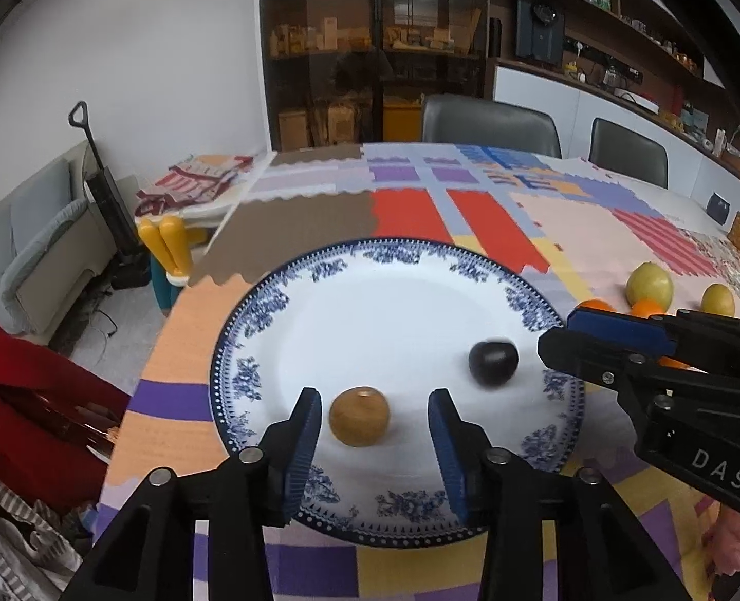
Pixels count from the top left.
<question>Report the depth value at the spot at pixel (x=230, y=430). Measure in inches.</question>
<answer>5.2</answer>
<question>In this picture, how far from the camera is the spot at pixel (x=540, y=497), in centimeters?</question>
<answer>5.8</answer>
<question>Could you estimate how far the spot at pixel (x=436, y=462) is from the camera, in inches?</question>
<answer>5.1</answer>
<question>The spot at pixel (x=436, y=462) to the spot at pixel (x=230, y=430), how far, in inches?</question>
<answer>3.9</answer>
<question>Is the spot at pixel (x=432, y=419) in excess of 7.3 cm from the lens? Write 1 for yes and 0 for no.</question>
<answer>1</answer>
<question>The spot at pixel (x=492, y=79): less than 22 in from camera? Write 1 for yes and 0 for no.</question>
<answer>0</answer>
